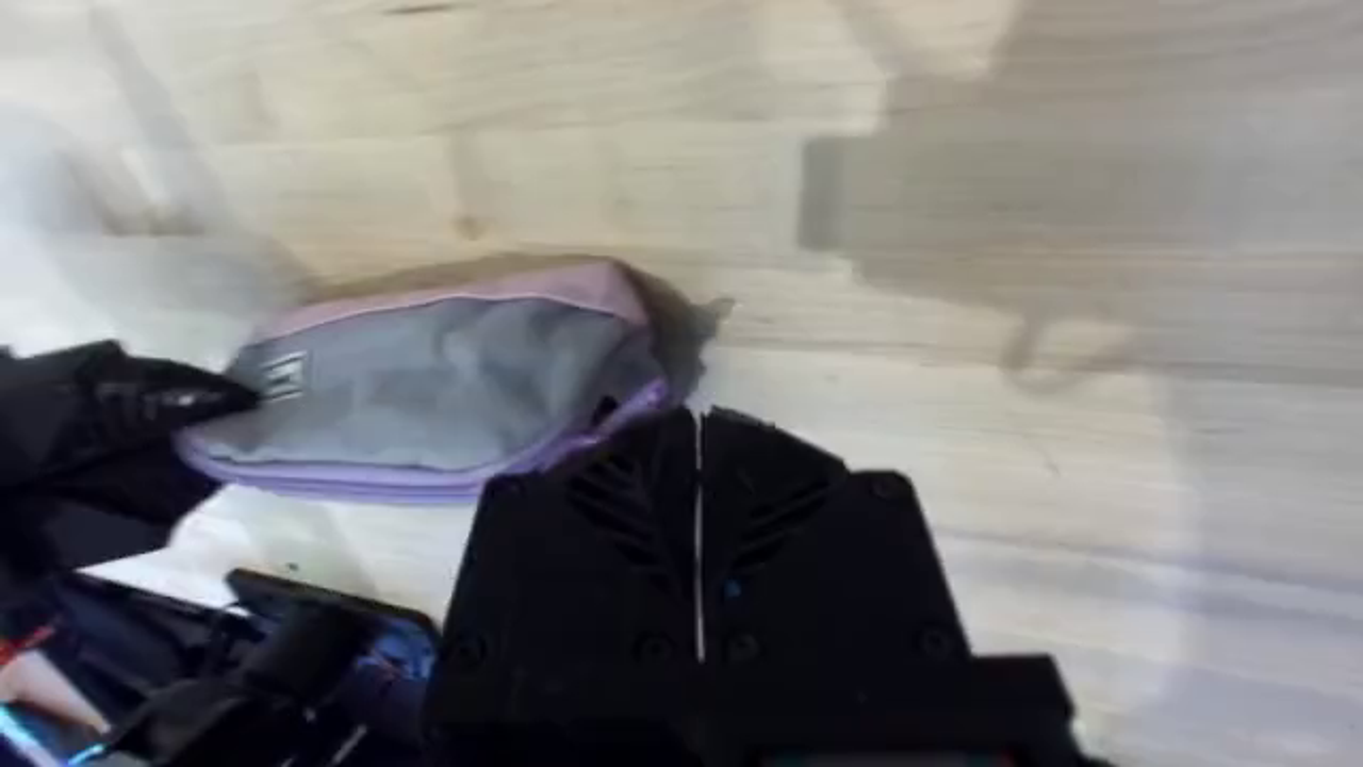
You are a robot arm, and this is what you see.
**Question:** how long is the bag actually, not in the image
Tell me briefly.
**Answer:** Around 8.8in long.

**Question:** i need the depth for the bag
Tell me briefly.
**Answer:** It's 10.8in away.

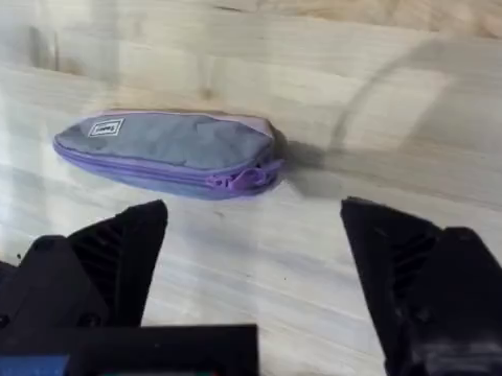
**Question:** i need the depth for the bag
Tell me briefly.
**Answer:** It's 12.8in away.

